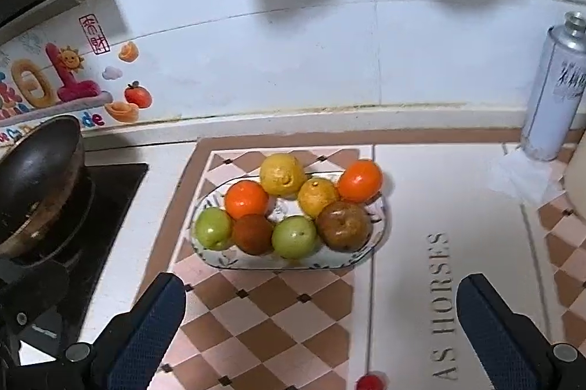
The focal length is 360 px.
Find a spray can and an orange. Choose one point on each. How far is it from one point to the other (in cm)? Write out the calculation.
Spray can: pixel (568, 51), depth ≈ 37.2 cm
Orange: pixel (246, 198), depth ≈ 48.1 cm
Difference in the image plane ≈ 47.7 cm
Depth difference = 48.1 - 37.2 = 10.9 cm
Straight-line distance = √(difference in the image plane² + depth difference²) = √(47.7² + 10.9²) = 48.9 cm
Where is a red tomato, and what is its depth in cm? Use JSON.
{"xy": [136, 93], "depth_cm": 60.2}
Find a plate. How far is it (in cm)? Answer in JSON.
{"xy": [230, 258], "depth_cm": 47.2}
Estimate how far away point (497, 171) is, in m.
0.505
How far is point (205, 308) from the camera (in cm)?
43.8
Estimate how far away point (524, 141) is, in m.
0.527
